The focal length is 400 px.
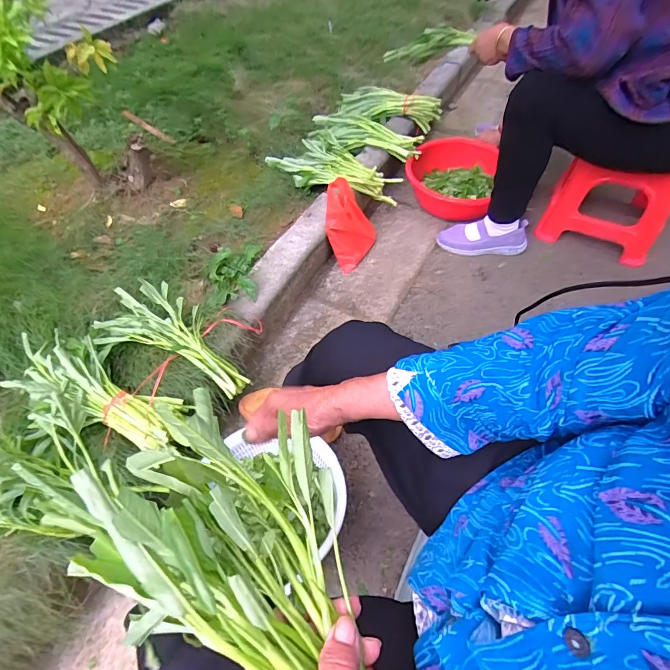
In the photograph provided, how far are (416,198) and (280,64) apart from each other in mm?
1475

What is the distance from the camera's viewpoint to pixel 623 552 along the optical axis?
0.608ft

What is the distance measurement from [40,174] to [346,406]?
1.631 m

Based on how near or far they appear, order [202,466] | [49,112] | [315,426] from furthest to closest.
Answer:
[49,112]
[315,426]
[202,466]

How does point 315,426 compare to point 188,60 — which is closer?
point 315,426

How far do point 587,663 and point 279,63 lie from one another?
2706 millimetres

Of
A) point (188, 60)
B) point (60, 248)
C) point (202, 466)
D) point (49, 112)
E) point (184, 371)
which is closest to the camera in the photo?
point (202, 466)

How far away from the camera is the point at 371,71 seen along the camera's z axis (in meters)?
2.097

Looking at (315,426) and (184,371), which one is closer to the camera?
(315,426)

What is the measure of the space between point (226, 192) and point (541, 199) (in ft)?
3.551

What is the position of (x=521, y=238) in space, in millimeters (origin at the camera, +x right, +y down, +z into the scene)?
(551, -287, 1171)

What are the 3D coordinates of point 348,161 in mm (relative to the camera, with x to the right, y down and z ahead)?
(44, -579, 1321)

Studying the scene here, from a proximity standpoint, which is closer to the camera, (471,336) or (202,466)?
(202,466)

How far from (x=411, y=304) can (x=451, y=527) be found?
2.640ft

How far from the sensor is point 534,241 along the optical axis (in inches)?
50.12

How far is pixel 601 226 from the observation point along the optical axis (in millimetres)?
1164

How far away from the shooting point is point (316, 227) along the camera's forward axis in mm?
1156

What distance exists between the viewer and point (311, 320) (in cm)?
109.4

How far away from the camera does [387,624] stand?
0.412m

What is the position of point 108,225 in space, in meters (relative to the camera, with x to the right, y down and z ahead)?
(-0.718, -0.347, 1.253)

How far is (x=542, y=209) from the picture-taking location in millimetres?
1347

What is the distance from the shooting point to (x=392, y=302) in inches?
44.47

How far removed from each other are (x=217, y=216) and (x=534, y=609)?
1.306 m
